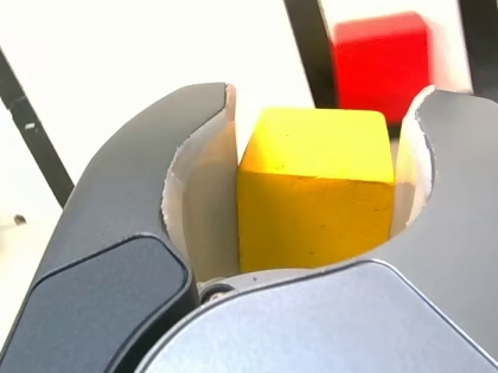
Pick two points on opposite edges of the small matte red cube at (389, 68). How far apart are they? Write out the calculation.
Real size ≈ 4.0 cm
Endpoints: (334, 68), (429, 68)
Apparent size = 429 − 334 = 95 px
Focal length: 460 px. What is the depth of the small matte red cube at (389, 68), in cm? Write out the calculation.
Distance = focal length × real size ÷ apparent size = 460 × 4.0 ÷ 95 = 19.4 cm
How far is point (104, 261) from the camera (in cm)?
7.1
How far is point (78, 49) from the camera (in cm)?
27.1
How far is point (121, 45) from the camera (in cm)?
26.5
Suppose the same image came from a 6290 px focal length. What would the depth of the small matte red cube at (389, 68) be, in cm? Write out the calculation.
Distance = focal length × real size ÷ apparent size = 6290 × 4.0 ÷ 95 = 264.8 cm
